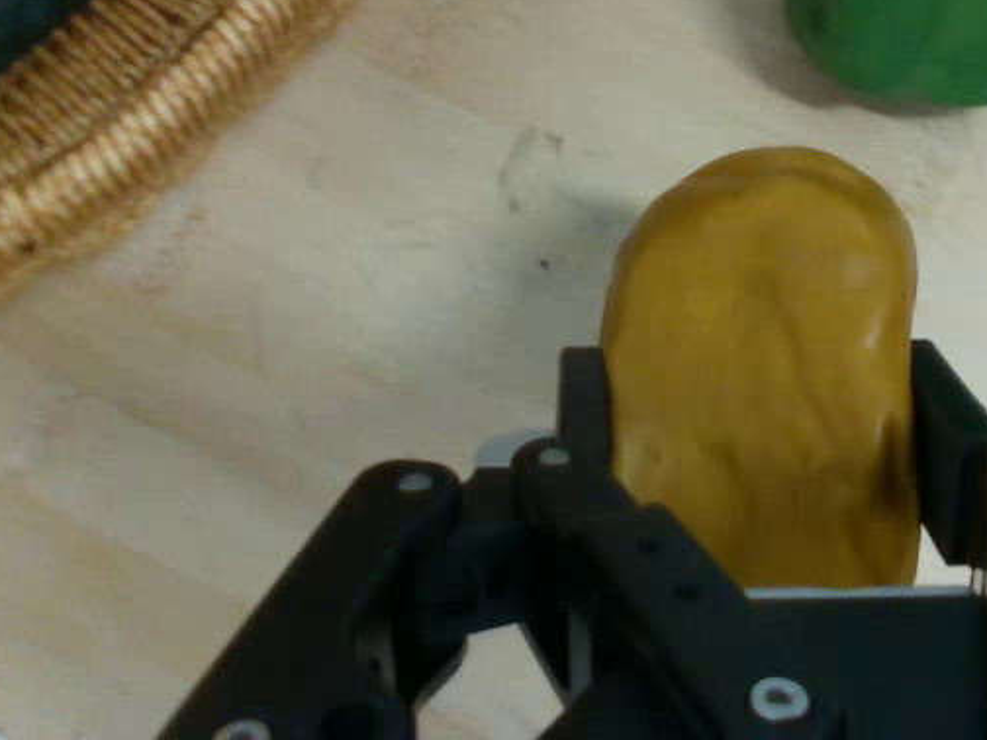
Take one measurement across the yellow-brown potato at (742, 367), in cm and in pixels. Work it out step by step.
Actual size ≈ 4.5 cm
Endpoints: (608, 370), (910, 365)
Size in pixels = √((910 − 608)² + (370 − 365)²) = 302 px
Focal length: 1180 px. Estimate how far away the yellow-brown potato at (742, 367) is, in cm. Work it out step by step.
Depth = focal length × actual size / size in pixels = 1180 × 4.5 / 302 = 17.6 cm
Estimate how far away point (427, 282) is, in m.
0.265
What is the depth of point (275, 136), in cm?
27.2
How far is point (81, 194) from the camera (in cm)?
24.1
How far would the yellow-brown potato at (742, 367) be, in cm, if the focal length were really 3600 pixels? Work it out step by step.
Depth = focal length × actual size / size in pixels = 3600 × 4.5 / 302 = 53.6 cm
